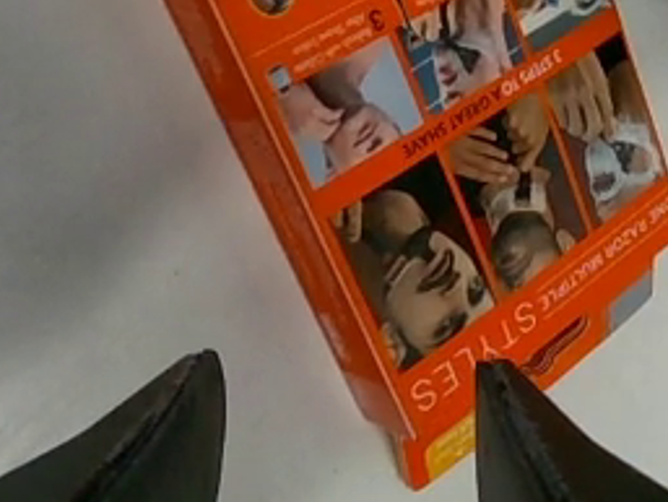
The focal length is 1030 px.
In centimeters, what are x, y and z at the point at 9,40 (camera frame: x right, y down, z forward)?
(-6.2, -4.0, 20.0)

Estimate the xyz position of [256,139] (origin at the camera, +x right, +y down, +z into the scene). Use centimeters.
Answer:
(-1.6, -2.3, 21.2)

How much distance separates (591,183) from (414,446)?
0.250 ft

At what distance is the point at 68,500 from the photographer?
91mm

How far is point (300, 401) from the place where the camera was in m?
0.240

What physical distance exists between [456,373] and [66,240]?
0.294 ft

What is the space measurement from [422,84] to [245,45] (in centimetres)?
4.1

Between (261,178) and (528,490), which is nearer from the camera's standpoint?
(528,490)

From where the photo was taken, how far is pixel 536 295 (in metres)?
0.241

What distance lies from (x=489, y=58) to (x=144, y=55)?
0.245 ft

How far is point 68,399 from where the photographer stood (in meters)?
0.212

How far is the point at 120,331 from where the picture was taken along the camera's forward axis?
21.6 cm

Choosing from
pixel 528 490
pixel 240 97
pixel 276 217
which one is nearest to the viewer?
pixel 528 490

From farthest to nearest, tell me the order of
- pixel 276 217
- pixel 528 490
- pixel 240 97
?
pixel 276 217, pixel 240 97, pixel 528 490

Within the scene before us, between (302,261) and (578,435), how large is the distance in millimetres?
123

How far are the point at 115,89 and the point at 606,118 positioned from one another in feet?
0.382

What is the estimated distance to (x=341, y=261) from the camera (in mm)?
214

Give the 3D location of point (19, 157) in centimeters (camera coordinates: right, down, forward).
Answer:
(-6.1, -1.8, 20.3)

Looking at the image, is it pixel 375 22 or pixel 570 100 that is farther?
pixel 570 100

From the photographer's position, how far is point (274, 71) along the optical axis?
201 millimetres

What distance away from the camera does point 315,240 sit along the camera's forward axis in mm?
213

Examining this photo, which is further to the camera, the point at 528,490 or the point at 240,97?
the point at 240,97

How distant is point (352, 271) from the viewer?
215 millimetres
